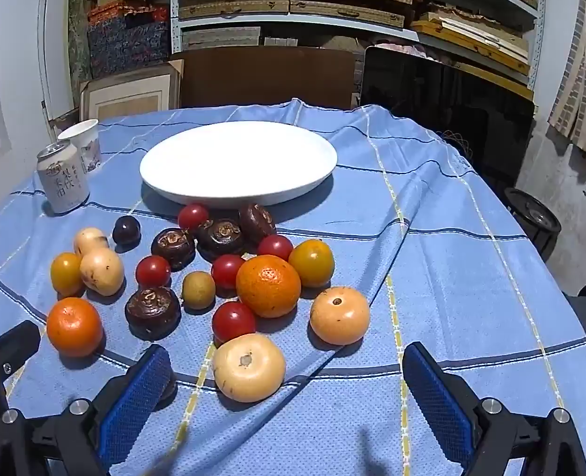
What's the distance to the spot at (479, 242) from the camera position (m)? 0.292
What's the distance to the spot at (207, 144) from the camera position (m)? 0.436
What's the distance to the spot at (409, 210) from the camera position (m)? 0.301
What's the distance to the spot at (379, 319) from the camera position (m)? 0.212
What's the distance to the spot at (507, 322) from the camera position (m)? 0.207
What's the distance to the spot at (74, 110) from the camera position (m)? 1.188
